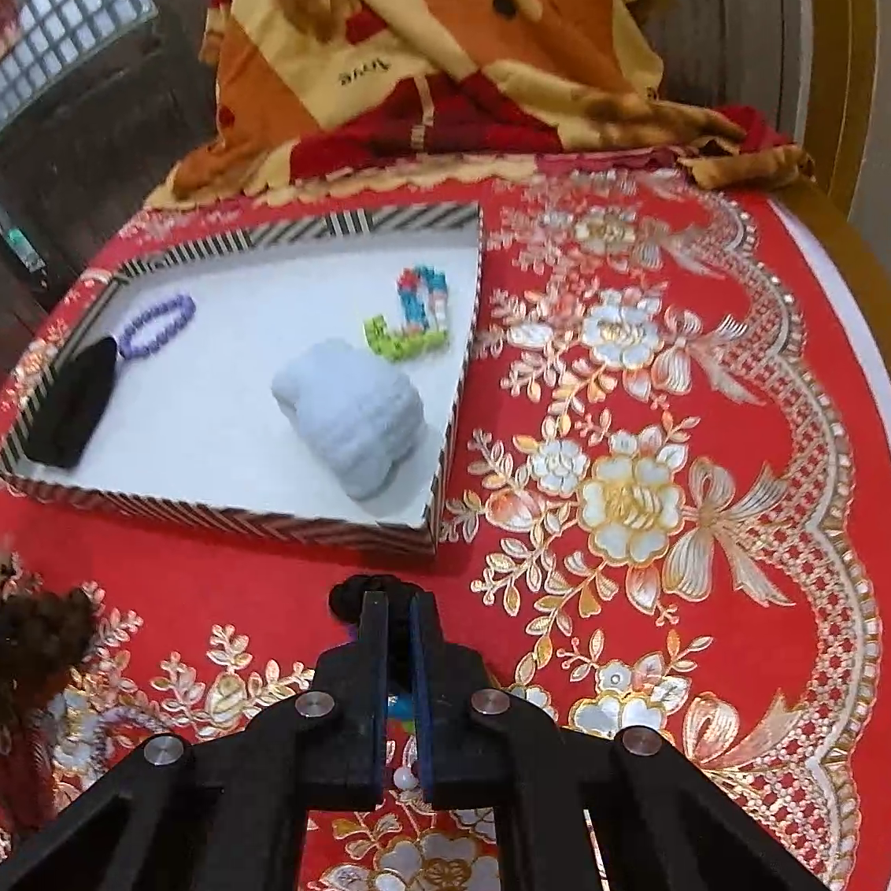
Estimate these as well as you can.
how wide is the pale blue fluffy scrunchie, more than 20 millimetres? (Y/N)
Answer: Y
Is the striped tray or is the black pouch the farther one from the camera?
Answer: the black pouch
